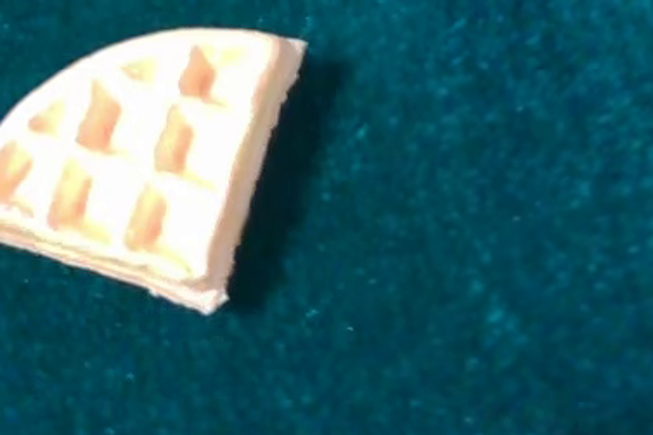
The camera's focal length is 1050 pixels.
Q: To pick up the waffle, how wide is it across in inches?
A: approximately 2.8 inches
